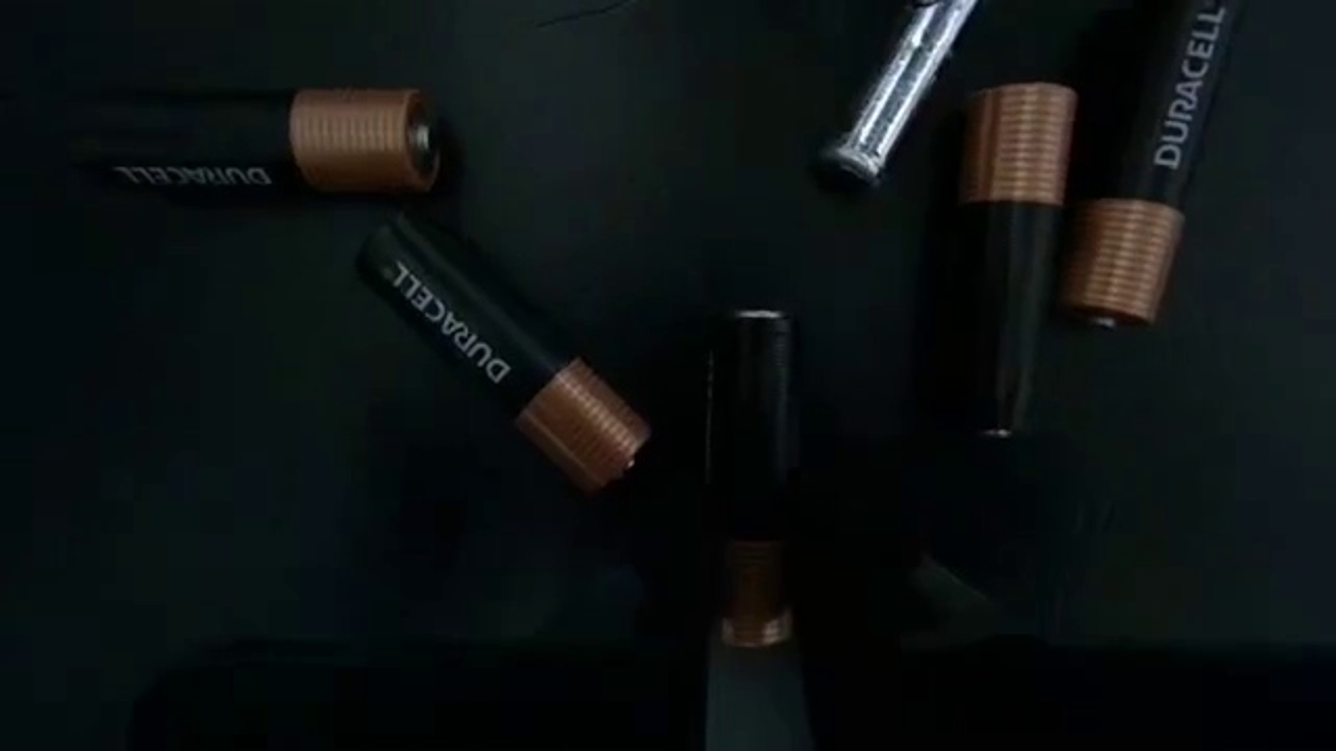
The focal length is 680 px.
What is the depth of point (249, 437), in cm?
10.9
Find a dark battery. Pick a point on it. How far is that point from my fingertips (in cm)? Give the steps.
Where the fingertips would meet: at (738, 492), depth: about 10.9 cm
Dark battery: at (428, 272), depth: about 9.5 cm
Forward = object depth - fingertip depth = 9.5 - 10.9 = -1.4 cm
Right of the fingertips: about -4.5 cm
Down from the fingertips: about -3.3 cm
Straight-line distance = sqrt(forward^2 + right^2 + down^2) = sqrt((-1.4)^2 + (-4.5)^2 + (-3.3)^2) = 5.8 cm
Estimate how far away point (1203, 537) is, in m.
0.11
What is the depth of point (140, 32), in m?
0.10
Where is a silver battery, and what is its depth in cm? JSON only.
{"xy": [865, 153], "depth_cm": 9.5}
